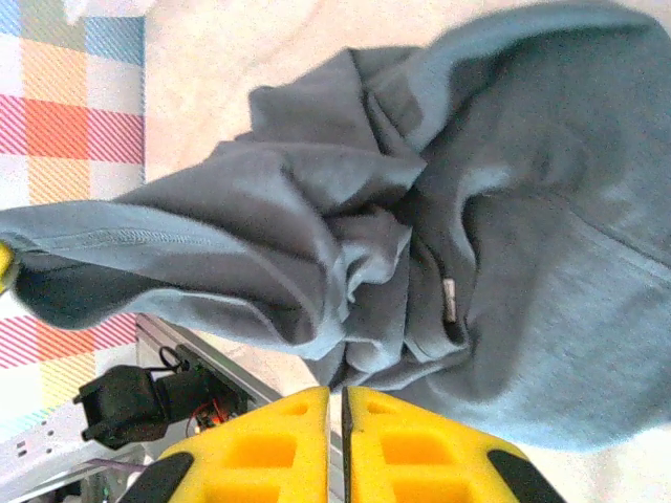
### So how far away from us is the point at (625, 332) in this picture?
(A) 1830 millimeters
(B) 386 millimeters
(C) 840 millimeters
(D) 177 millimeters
D

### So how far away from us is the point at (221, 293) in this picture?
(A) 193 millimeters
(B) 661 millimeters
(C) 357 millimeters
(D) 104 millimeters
A

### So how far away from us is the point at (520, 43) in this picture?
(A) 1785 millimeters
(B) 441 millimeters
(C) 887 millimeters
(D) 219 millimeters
D

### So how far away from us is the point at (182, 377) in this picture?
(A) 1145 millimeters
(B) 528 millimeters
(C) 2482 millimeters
B

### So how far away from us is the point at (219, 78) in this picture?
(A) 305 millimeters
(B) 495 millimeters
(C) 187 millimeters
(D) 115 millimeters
B

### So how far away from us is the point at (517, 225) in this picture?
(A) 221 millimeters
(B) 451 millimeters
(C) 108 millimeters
A

